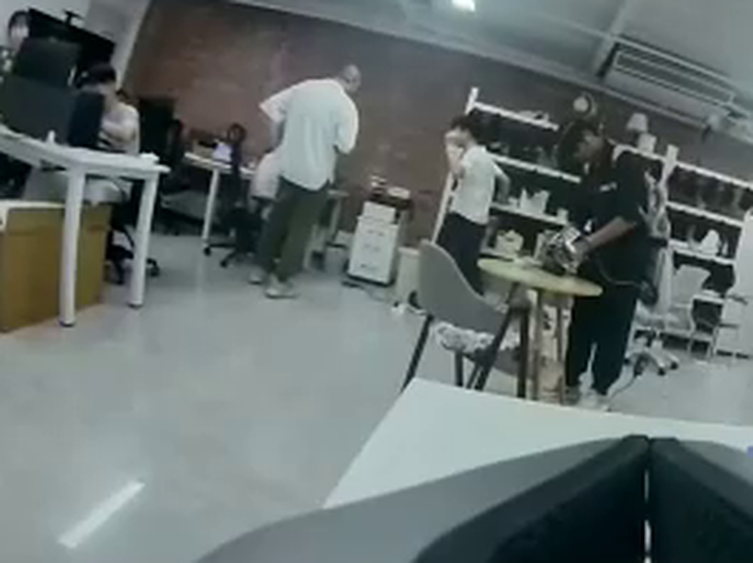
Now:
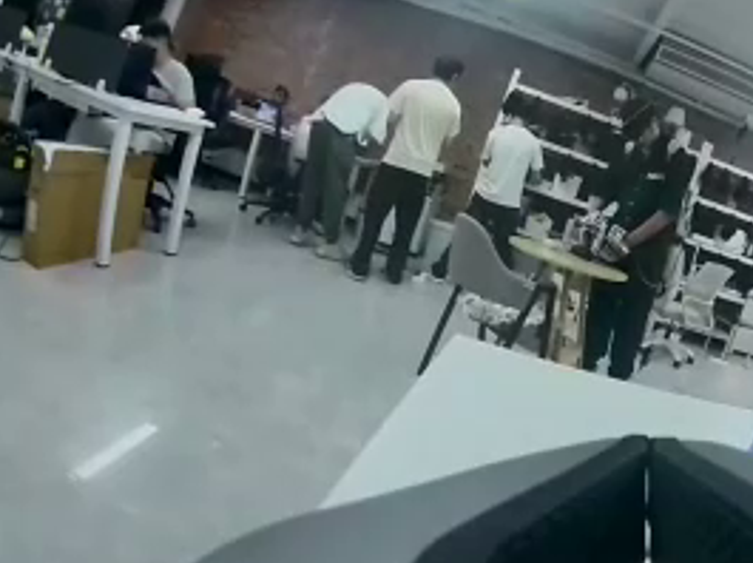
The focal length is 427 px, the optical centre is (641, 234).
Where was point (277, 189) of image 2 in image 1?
[240, 229]
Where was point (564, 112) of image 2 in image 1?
[524, 127]
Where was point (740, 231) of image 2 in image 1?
[712, 231]
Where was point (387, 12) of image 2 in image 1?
[339, 40]
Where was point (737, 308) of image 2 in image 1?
[716, 309]
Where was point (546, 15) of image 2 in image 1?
[499, 31]
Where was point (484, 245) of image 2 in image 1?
[450, 270]
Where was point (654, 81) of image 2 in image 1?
[614, 88]
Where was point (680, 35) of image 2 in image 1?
[636, 41]
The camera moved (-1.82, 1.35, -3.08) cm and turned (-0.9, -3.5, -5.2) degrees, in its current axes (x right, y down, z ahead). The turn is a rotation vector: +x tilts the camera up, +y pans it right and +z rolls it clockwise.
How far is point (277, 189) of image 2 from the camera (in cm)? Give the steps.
Same point in image 1: (240, 229)
Lens distortion: too large to triangulate
Depth ≈ 335.2 cm
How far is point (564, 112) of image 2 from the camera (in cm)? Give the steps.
Same point in image 1: (524, 127)
Lens distortion: small
With the camera's turn undone = (524, 127) rotated by (0.9, 3.5, 5.2) degrees = (561, 112)
Parallax in x = 561 - 564 = -3 px, too small to triangulate
Depth ≈ 396.4 cm
